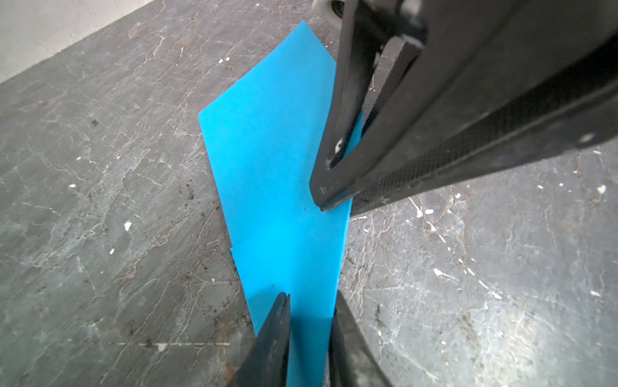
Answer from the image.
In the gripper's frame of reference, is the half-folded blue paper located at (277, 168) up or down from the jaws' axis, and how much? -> The gripper should go 3.5 cm up.
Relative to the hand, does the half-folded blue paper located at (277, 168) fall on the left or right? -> Left, judging by the image.
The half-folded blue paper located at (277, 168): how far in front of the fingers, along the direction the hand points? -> Roughly 6.3 cm ahead of the tips.
